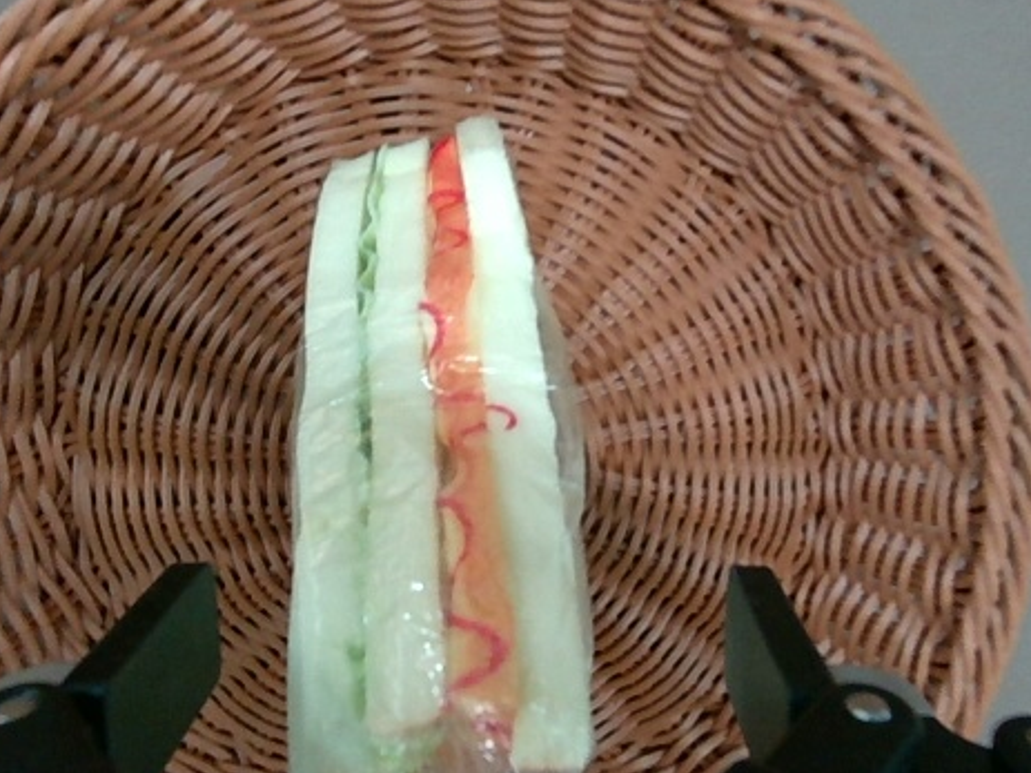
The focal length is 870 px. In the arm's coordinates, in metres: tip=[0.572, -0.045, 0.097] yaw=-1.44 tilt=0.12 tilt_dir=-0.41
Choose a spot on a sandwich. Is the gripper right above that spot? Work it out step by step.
Sandwich: pixel (444, 491)
Where the gripper would land: (478, 580)
Gap right in the image: about -0.005 m
Gap up in the image: about 0.021 m
Image right, in the arm's axes = (cos(yaw), sin(yaw)) = (cos(-1.44), sin(-1.44)) = (0.130, -0.991)
Image up, in the arm's axes = (-sin(yaw), cos(yaw)) = (0.991, 0.130)
Move = gap right * image right + gap up * image up = -0.005 * (0.130, -0.991) + 0.021 * (0.991, 0.130) = (0.020, 0.008) m
Target = tip + move = (0.572, -0.045) + (0.020, 0.008) = (0.592, -0.037) m
Length of the move = sqrt(0.020^2 + 0.008^2) = 0.022 m
Lined up (within 0.02 m)? 0.022 >= 0.02, so no
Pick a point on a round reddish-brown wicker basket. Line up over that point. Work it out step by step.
Round reddish-brown wicker basket: pixel (780, 315)
Where the gripper would land: (478, 580)
Gap right in the image: about 0.085 m
Gap up in the image: about 0.042 m
Image right, in the arm's axes = (cos(yaw), sin(yaw)) = (cos(-1.44), sin(-1.44)) = (0.130, -0.991)
Image up, in the arm's axes = (-sin(yaw), cos(yaw)) = (0.991, 0.130)
Move = gap right * image right + gap up * image up = 0.085 * (0.130, -0.991) + 0.042 * (0.991, 0.130) = (0.053, -0.079) m
Target = tip + move = (0.572, -0.045) + (0.053, -0.079) = (0.625, -0.124) m
Length of the move = sqrt(0.053^2 + (-0.079)^2) = 0.095 m
Already lined up (within 0.02 m)? 0.095 >= 0.02, so no
